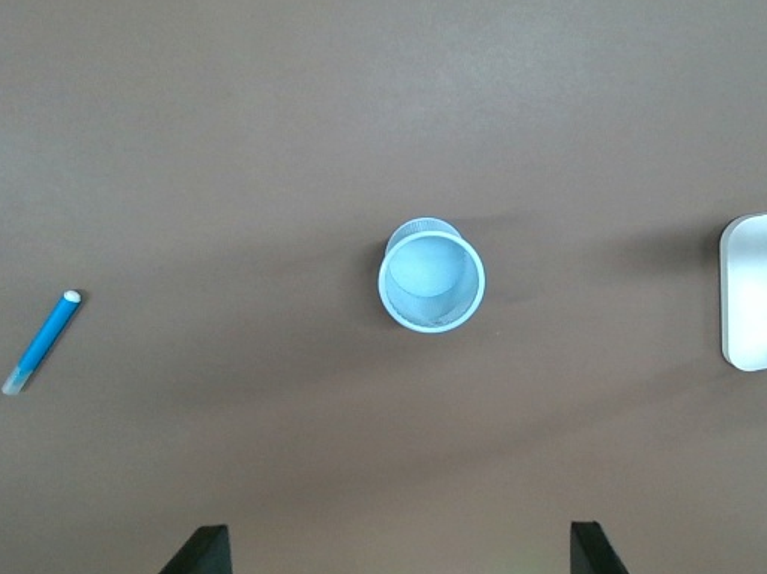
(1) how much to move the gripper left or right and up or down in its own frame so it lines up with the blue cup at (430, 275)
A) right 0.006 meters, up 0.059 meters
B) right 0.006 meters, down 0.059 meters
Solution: A) right 0.006 meters, up 0.059 meters
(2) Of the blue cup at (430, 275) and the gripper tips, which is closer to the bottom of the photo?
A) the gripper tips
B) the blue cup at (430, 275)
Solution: A) the gripper tips
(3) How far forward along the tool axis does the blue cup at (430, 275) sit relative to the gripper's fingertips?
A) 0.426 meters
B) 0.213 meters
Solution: A) 0.426 meters
